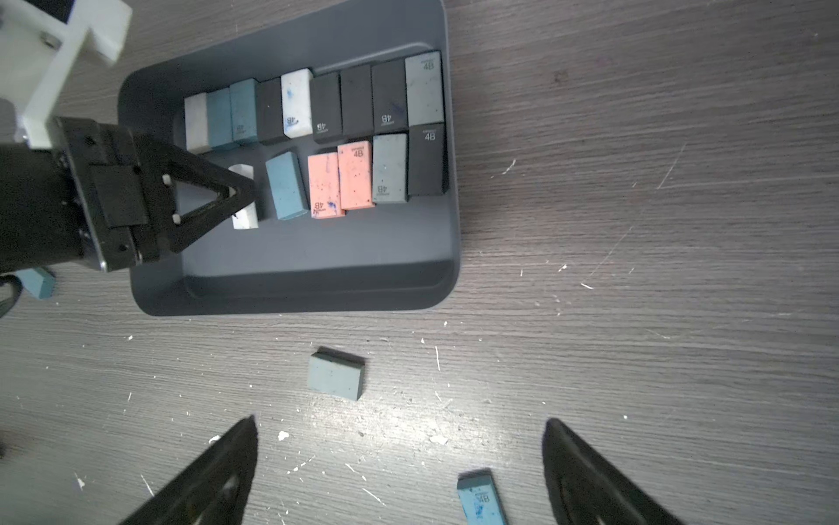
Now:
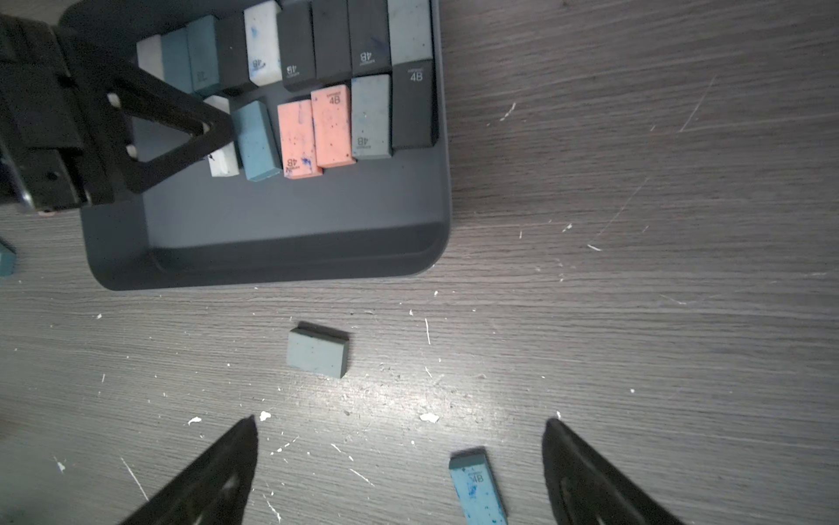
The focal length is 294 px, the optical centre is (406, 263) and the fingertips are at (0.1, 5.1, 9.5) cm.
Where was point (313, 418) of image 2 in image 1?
[329, 438]
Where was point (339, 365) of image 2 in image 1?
[355, 388]
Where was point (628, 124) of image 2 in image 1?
[613, 181]
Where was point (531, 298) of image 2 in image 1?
[531, 330]
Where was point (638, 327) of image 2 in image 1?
[628, 359]
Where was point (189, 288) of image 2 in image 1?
[218, 314]
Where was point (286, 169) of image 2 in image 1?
[314, 210]
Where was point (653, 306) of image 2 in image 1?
[641, 339]
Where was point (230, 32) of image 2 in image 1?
[268, 93]
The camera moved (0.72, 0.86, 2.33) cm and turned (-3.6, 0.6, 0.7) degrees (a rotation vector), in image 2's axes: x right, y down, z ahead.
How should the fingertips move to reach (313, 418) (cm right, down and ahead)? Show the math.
In image 1: (329, 438)
Lens distortion: small
Without the rotation = (329, 438) rotated by (3.6, -0.6, -0.7) degrees = (330, 415)
Disparity in x = 330 − 313 = 17 px
Pixels from centre = 330 − 406 = -76 px
Depth = (focal length × move right − pixels from centre × move ahead) ÷ disparity = (294 × 0.72 − (-76) × 2.33) ÷ 17 = (211.68 − (-177.08)) ÷ 17 = 388.76 ÷ 17 = 22.9 cm
Right of the camera ≈ -7.2 cm
Down from the camera ≈ 11.2 cm
From the fingertips = (right, down, depth) − fingertips = (-7.2, 11.2, 22.9) − (0.1, 5.1, 9.5) = (-7.3, 6.1, 13.4) cm
Would closing now pinch that exact spot? no
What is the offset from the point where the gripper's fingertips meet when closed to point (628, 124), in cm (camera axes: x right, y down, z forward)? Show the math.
In image 1: (613, 181)
Lens distortion: small, but non-square pixels can throw off triangulation
Depth by eye ≈ 15.9 cm
Right of the camera ≈ 12.0 cm
Down from the camera ≈ -7.0 cm
From the fingertips = (right, down, depth) − fingertips = (12.0, -7.0, 15.9) − (0.1, 5.1, 9.5) = (11.9, -12.1, 6.4) cm
Would closing now pinch that exact spot? no
